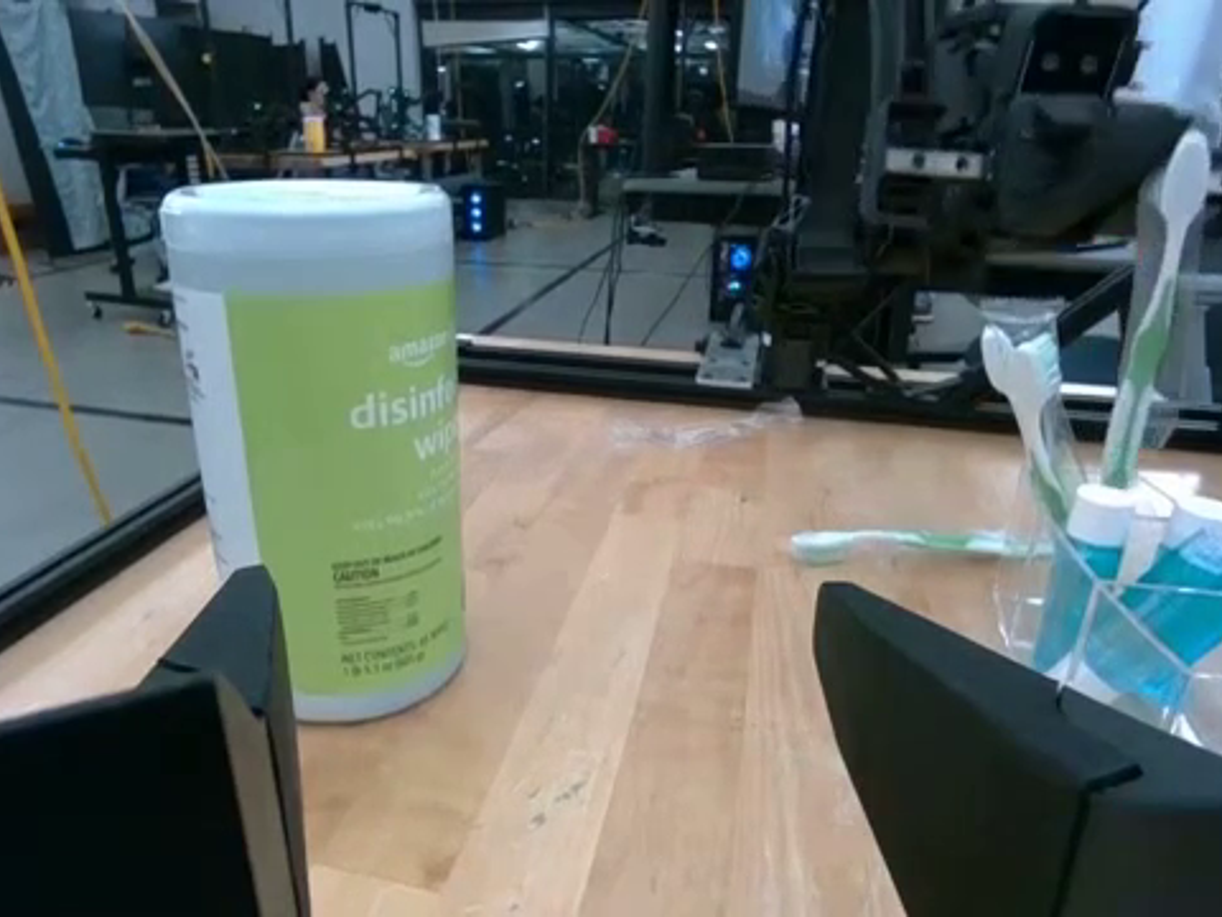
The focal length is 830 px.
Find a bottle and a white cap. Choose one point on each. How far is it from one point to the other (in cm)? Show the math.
Bottle: pixel (1103, 510), depth ≈ 33.7 cm
White cap: pixel (1205, 513), depth ≈ 33.3 cm
Offset in the image plane ≈ 3.9 cm
Depth offset = 33.7 − 33.3 = 0.4 cm
Distance = √(offset in the image plane² + depth offset²) = √(3.9² + 0.4²) = 3.9 cm
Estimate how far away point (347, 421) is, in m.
0.297
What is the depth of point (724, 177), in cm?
132.0
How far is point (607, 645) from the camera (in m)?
0.405
